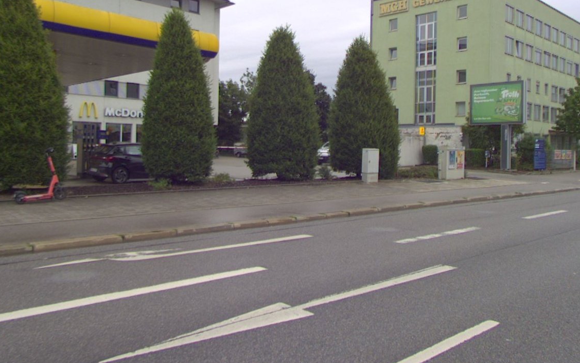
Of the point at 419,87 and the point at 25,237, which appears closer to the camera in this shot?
the point at 25,237

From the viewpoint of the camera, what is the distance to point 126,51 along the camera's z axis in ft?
61.7

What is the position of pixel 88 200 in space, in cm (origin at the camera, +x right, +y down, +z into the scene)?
(-499, 44, 1248)

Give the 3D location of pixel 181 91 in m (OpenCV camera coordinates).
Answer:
(-3.35, -2.65, 15.51)

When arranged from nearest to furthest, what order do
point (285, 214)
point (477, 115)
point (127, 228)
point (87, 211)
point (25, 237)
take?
point (25, 237) < point (127, 228) < point (87, 211) < point (285, 214) < point (477, 115)

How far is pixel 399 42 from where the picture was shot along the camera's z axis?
2323 inches

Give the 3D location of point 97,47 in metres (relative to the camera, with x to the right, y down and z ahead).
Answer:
(-7.05, -4.69, 18.11)

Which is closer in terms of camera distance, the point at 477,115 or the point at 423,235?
the point at 423,235

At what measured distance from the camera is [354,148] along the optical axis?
22.2 metres

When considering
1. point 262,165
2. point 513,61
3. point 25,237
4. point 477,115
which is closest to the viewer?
point 25,237

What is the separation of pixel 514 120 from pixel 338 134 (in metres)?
17.4

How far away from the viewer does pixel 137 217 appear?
10508mm

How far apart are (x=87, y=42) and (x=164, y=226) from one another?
1048 centimetres

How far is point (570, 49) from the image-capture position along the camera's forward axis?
67721 millimetres

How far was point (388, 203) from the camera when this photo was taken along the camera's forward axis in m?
14.8

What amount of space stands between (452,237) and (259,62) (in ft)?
39.2

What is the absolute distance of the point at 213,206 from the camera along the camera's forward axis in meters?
12.6

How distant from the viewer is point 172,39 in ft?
51.5

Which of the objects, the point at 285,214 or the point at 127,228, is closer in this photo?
the point at 127,228

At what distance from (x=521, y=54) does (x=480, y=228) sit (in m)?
52.6

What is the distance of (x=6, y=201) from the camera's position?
1162 cm

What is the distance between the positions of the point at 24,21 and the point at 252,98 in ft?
29.8

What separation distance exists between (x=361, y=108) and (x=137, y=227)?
14694 millimetres
